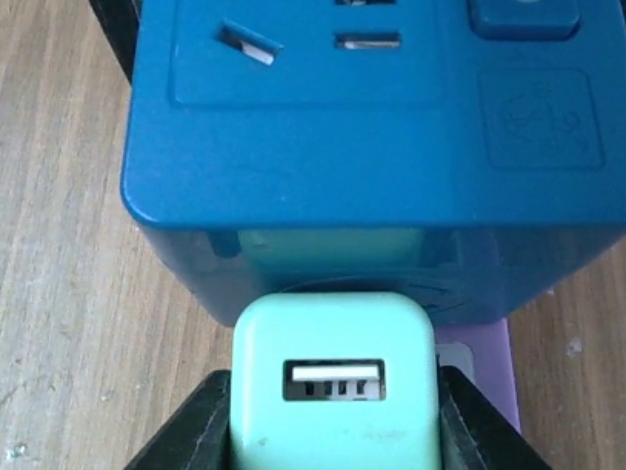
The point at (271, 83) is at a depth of 0.067 m.
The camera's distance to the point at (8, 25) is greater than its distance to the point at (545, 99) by 0.110 m.
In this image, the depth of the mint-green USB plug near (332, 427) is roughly 0.071 m.
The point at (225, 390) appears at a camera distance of 0.081 m.
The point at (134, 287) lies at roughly 0.154 m from the camera.
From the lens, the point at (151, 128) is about 0.065 m away.
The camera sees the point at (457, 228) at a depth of 0.063 m.
